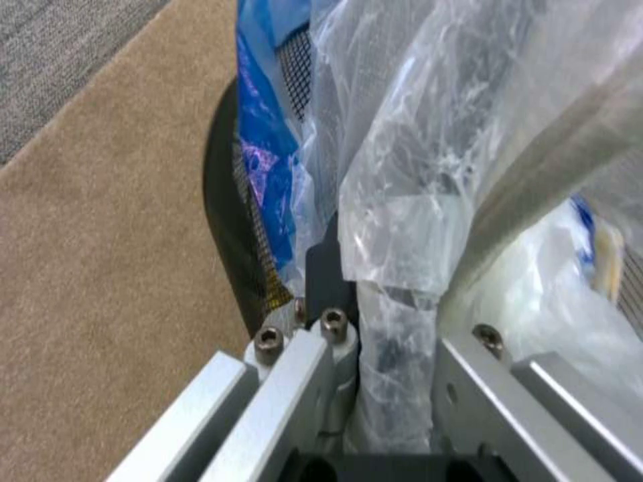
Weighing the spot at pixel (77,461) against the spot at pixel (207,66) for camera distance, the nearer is the spot at pixel (77,461).
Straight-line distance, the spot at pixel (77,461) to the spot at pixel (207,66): 43 centimetres.
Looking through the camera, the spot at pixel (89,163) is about 41 centimetres away.
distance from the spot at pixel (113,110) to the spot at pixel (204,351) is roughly 28 centimetres
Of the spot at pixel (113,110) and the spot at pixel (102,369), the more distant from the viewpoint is the spot at pixel (113,110).
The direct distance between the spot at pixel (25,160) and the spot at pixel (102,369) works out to 21 centimetres.
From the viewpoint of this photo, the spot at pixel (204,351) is 40 centimetres away.
